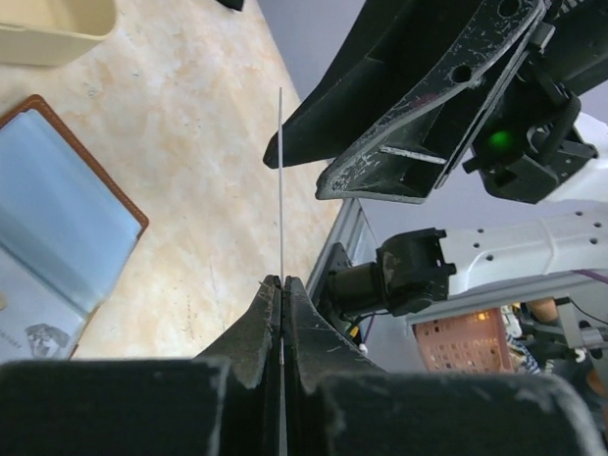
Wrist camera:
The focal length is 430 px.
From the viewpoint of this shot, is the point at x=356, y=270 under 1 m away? Yes
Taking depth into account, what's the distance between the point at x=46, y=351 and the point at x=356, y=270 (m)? 0.40 m
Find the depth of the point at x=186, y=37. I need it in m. 0.42 m
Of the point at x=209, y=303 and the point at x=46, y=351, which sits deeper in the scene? The point at x=209, y=303
